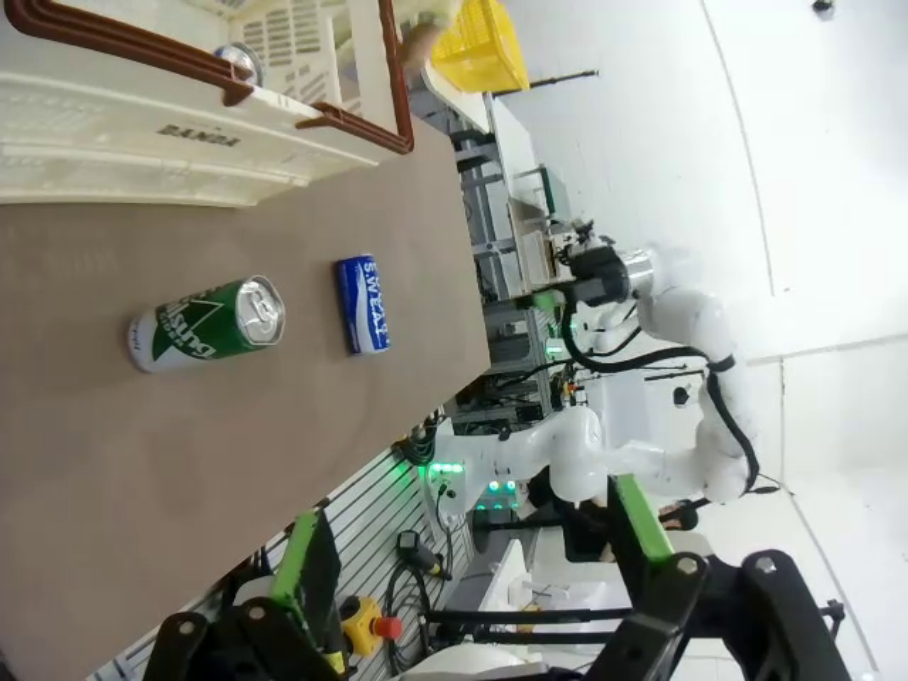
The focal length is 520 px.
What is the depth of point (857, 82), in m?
3.343
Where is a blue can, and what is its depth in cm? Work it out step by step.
Pixel: (365, 304)
Edge pixels: (353, 257), (369, 353)
Size in the image = sqrt((369 - 353)^2 + (353 - 257)^2) = 97 px
Real size: about 12.9 cm
Depth = focal length * real size / size in the image = 520 * 12.9 / 97 = 69.2 cm
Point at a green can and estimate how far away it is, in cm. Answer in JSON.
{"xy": [206, 324], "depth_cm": 32.6}
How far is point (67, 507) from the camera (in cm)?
28.6
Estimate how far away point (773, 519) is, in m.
3.870
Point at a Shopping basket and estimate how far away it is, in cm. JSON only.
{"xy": [172, 135], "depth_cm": 26.7}
